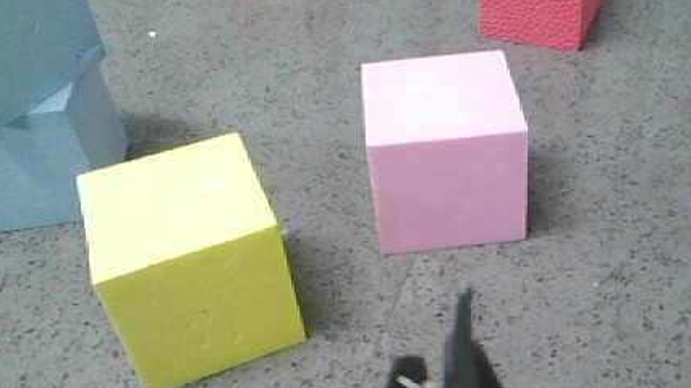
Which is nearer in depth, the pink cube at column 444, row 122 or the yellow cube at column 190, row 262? the yellow cube
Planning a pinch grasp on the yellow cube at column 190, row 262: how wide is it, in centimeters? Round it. about 6 cm
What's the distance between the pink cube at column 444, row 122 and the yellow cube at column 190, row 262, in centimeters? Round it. about 11 cm
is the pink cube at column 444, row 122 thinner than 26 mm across no
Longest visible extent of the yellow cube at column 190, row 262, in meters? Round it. about 0.08 m
